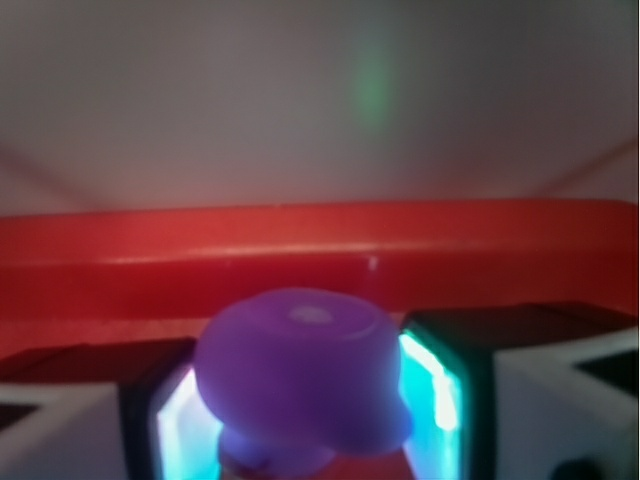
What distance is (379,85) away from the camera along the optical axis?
8.7 centimetres

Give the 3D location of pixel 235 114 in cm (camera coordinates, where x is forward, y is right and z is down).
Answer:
(8.7, -1.8, -3.5)

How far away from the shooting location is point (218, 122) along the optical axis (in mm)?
87

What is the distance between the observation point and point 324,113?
0.088m

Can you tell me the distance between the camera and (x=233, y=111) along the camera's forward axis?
87 millimetres

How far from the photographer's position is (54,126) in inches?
3.36

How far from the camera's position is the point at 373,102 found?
8.8 cm

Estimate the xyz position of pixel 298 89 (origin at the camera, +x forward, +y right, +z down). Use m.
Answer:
(0.086, -0.001, -0.041)

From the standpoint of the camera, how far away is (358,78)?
0.086 meters

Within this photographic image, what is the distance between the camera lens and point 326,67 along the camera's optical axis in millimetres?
85

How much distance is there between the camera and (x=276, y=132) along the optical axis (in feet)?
0.292
